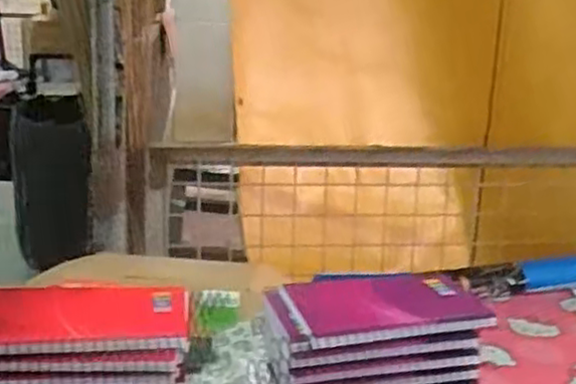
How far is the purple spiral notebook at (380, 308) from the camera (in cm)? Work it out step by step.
Opposite edges: (273, 324), (479, 297)
Actual size ≈ 14.8 cm
Size in pixels = √((479 − 273)² + (324 − 297)²) = 208 px
Focal length ≈ 720 px
Distance from the camera = focal length × actual size / size in pixels = 720 × 14.8 / 208 = 51.2 cm
